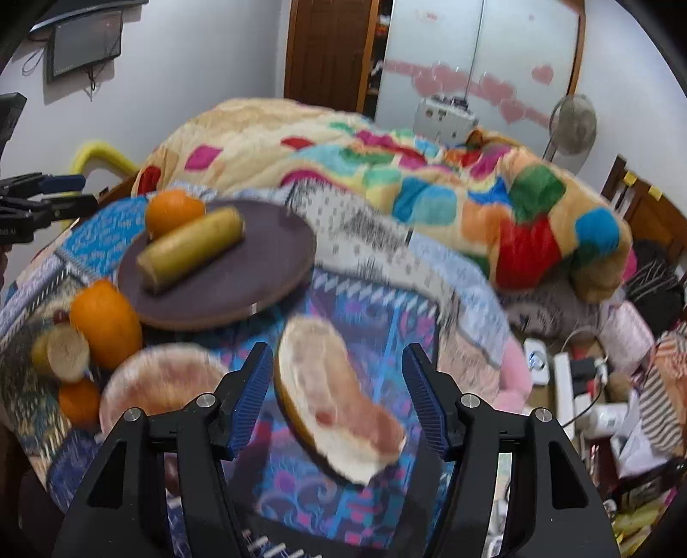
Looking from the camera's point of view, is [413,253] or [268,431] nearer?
[268,431]

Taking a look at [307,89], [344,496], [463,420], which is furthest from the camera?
[307,89]

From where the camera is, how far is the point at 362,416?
5.26 inches

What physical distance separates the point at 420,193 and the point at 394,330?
0.363 meters

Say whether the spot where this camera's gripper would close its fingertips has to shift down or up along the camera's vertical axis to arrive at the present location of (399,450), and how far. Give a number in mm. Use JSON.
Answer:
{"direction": "down", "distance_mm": 57}

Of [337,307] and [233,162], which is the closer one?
[337,307]

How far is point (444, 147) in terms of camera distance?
2.798 feet

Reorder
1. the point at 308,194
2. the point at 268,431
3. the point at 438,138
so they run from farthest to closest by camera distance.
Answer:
1. the point at 438,138
2. the point at 308,194
3. the point at 268,431

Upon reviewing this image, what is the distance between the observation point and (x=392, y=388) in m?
0.162

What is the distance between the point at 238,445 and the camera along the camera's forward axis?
0.063 metres

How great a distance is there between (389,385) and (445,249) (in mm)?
311

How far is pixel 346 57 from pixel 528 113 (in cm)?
163.0

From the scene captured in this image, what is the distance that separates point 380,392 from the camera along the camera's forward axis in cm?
15.9

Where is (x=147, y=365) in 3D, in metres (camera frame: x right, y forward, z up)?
(-0.115, 0.127, -0.049)

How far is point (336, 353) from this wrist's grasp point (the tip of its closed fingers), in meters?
0.037

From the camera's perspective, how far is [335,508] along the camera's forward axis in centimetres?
10.5

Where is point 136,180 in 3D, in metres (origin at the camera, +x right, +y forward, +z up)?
(-0.581, 0.571, 0.305)

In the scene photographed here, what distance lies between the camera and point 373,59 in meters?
1.378

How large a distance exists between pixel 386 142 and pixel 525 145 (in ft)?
4.745

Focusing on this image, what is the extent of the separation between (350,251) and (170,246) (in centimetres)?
16.0

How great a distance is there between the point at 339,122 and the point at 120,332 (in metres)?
0.853

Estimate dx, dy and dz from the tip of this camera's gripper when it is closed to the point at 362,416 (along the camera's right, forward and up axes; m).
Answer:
(0.014, 0.004, -0.036)

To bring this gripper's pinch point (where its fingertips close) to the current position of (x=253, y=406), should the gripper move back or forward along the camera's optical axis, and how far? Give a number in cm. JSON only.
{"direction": "back", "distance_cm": 4.8}

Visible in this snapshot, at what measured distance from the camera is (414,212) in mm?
451

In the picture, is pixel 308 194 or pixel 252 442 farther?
pixel 308 194

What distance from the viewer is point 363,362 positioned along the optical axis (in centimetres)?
17.5

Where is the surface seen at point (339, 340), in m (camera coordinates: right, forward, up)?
(0.003, 0.177, -0.038)
